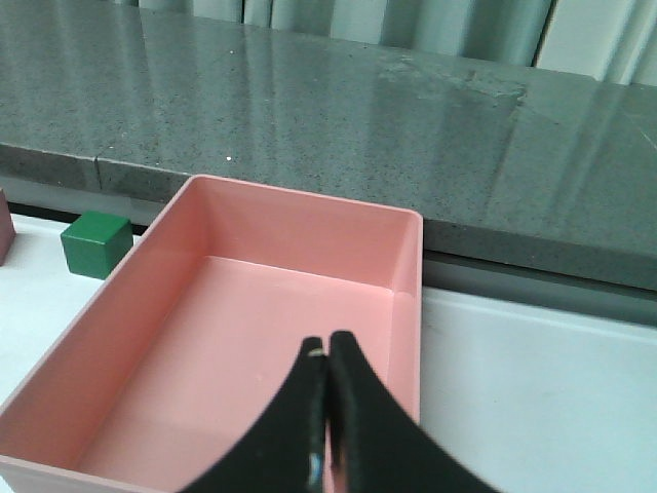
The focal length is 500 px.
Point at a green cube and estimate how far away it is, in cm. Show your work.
Position in the image: (97, 240)
Edges: (89, 276), (102, 213)
Size in the image = √((102 − 89)² + (276 − 213)²) = 64 px
True size ≈ 6.7 cm
Depth = focal length × true size / size in the image = 500 × 6.7 / 64 = 52.3 cm
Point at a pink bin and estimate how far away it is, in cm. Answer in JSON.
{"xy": [179, 351], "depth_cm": 45.3}
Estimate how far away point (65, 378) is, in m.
0.339
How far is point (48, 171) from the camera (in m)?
0.552
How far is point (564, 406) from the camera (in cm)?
46.2
